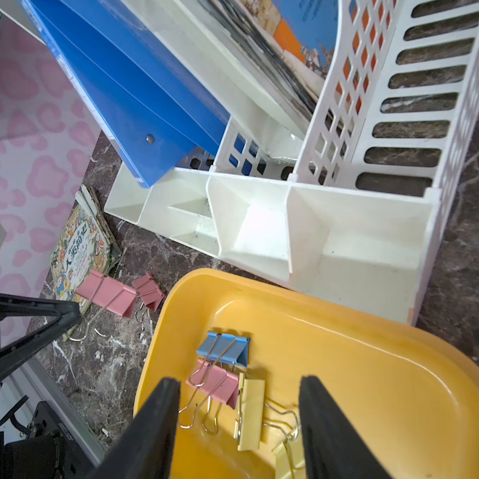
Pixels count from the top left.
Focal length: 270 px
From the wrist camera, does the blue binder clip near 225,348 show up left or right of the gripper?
left
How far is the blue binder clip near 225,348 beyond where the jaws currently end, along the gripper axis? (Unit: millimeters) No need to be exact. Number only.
129
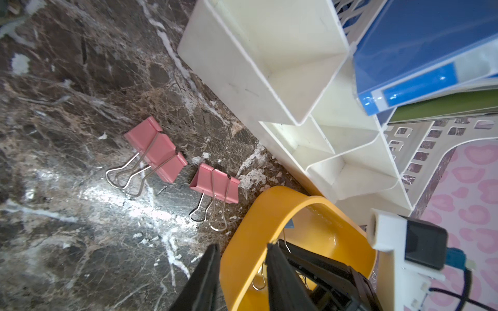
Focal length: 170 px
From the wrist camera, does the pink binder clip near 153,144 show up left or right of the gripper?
left
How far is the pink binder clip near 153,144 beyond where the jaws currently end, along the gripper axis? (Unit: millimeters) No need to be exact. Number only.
70
